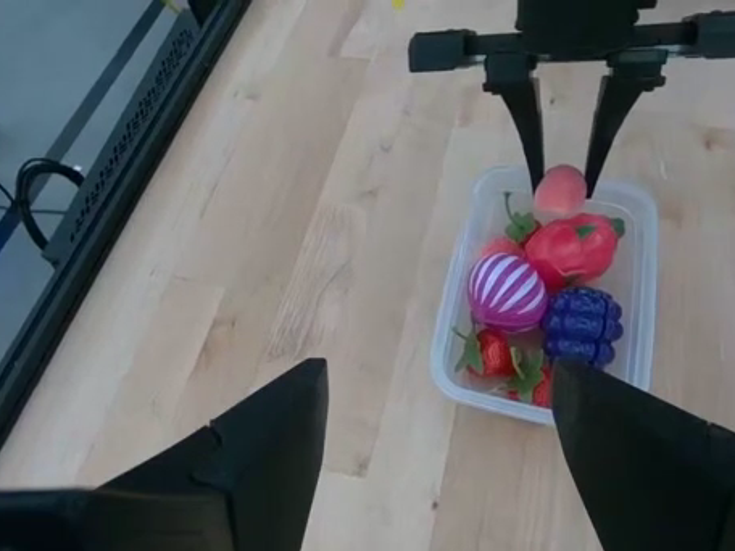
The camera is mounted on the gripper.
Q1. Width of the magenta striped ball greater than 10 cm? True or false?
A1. false

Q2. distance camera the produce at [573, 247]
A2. 33.8 cm

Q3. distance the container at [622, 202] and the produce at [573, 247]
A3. 5.2 cm

